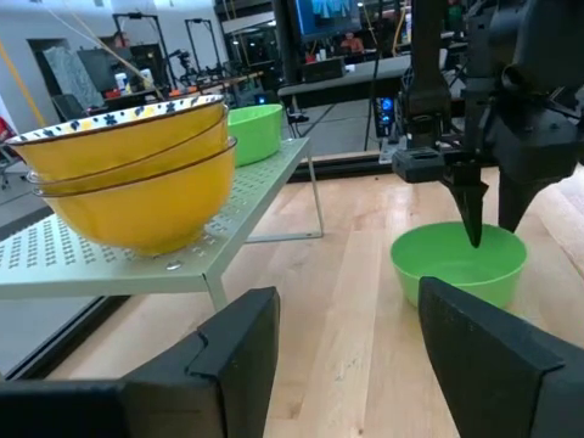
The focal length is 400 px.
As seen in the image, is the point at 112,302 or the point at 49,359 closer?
the point at 49,359

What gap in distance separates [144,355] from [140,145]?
264 mm

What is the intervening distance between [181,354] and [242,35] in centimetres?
473.9

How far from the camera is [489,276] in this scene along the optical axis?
36.7cm

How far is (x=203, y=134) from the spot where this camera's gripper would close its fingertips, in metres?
0.137

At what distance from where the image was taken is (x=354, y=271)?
1.456 feet

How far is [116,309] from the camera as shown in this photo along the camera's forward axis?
477 millimetres

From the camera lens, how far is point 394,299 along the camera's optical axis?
38.2 centimetres

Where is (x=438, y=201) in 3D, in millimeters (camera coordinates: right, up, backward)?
(217, 26, -572)

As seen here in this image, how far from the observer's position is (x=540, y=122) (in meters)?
0.284

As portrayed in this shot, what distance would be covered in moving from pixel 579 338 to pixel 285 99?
3.356ft

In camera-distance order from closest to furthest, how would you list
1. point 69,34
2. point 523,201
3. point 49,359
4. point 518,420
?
1. point 518,420
2. point 523,201
3. point 49,359
4. point 69,34

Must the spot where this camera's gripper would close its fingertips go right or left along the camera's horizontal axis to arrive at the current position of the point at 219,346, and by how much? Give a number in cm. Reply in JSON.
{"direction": "left", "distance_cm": 2.7}

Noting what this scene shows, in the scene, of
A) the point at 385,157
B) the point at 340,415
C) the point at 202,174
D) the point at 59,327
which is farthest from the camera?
the point at 385,157

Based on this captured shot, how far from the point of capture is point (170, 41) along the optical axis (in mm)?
4223

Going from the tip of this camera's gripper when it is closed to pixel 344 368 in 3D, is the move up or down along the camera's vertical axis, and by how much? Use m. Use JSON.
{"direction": "down", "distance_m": 0.100}

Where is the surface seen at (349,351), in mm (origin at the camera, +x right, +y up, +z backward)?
(49, -112, -331)

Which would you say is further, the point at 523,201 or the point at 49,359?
the point at 49,359

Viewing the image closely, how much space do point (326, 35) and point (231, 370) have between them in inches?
50.67

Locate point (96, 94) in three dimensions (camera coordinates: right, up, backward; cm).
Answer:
(-181.5, 116.2, -374.0)

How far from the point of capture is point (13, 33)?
3760mm

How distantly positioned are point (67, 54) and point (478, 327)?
174.12 inches

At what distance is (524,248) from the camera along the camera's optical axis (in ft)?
1.075

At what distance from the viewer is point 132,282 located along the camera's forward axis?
230mm

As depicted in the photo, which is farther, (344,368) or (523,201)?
(523,201)

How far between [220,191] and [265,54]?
178.57 inches

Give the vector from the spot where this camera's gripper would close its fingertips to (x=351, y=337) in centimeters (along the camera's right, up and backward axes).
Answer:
(3.8, -8.5, -23.6)
